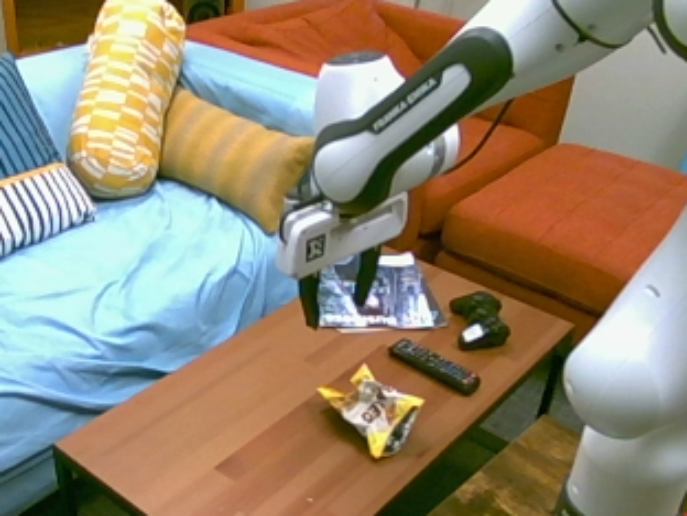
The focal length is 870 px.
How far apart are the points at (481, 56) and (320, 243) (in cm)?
34.8
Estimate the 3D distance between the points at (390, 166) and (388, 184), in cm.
3.0
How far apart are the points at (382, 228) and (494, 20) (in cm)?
39.1
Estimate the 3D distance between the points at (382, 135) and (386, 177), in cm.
4.3
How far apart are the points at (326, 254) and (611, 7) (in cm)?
45.0
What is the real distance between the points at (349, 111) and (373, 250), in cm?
22.8
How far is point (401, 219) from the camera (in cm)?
113.8
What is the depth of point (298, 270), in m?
1.06
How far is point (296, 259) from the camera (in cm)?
104.8
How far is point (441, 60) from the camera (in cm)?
78.1
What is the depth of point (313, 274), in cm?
109.2
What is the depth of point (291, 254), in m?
1.04
